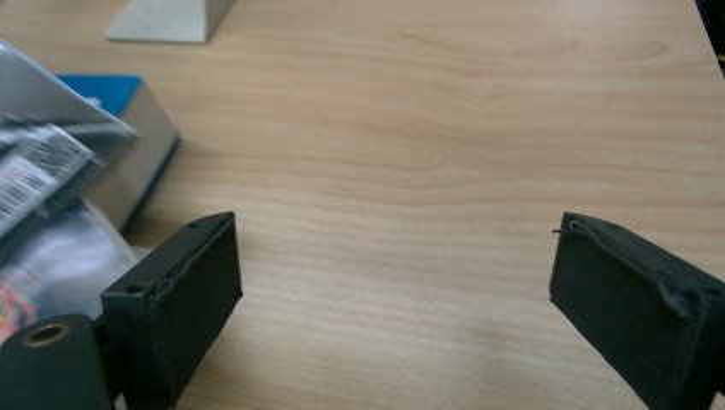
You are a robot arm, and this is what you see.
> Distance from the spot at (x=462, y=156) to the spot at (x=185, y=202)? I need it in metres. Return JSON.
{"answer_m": 0.134}
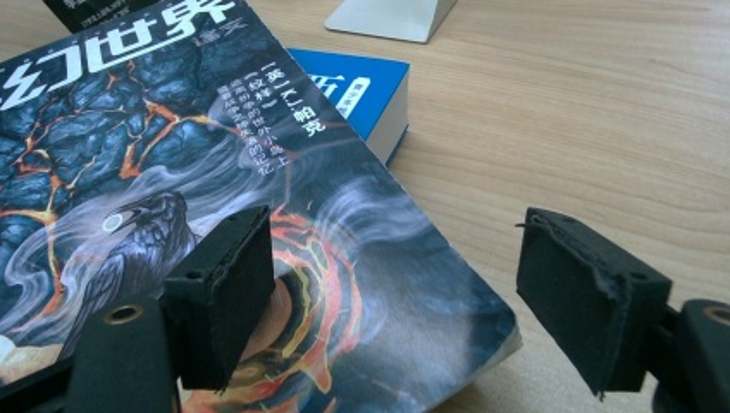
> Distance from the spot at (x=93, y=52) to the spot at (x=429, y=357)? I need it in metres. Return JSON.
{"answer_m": 0.227}
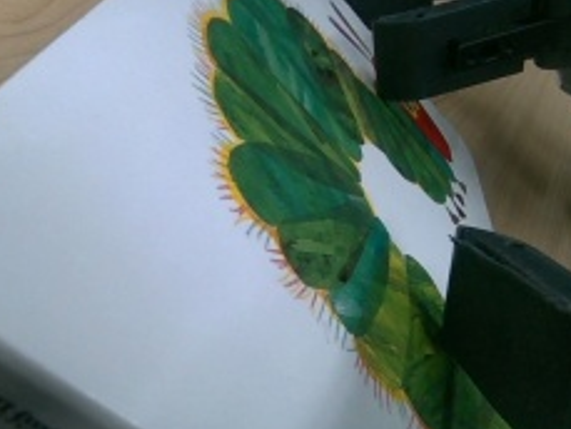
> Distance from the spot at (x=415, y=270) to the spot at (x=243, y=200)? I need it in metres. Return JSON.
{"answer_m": 0.047}
